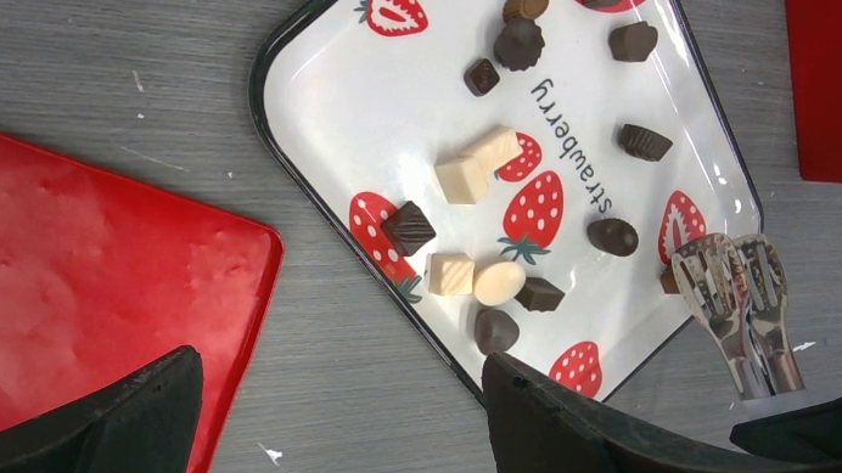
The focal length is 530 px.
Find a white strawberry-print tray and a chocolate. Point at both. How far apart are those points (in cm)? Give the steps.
White strawberry-print tray: at (369, 112), depth ≈ 31.3 cm
Chocolate: at (408, 230), depth ≈ 32.7 cm
Offset in the image plane ≈ 7.3 cm
Depth offset = 32.7 − 31.3 = 1.4 cm
Distance = √(offset in the image plane² + depth offset²) = √(7.3² + 1.4²) = 7.4 cm
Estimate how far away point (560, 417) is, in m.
0.094
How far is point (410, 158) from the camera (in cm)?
32.8
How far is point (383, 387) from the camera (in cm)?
37.1
